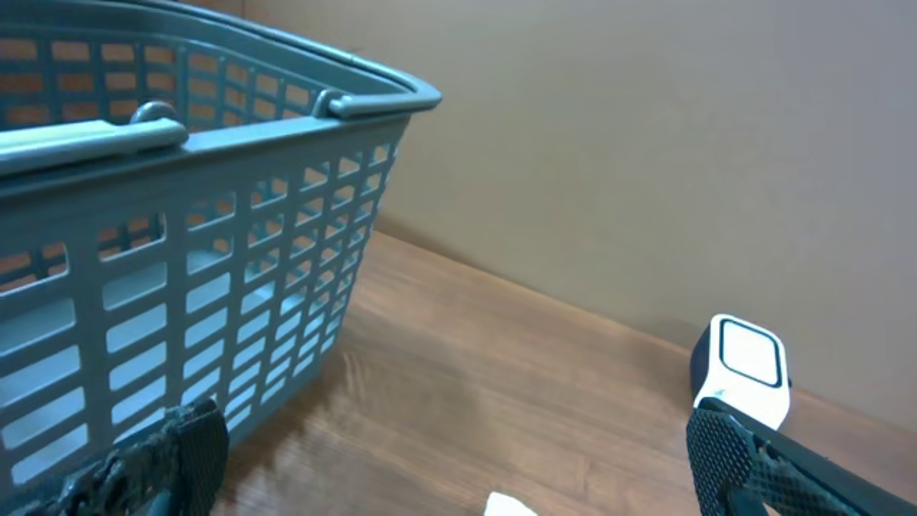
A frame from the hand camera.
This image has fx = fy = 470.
Teleop check — nudging the hand 280 mm forward, would it still be short of the grey-blue plastic lattice basket at (188, 258)? (yes/no)
no

L/R offset to the grey-blue plastic lattice basket at (188, 258) from the tips? Report lengths in millimetres. Tell me briefly.
Probably 124 mm to the left.

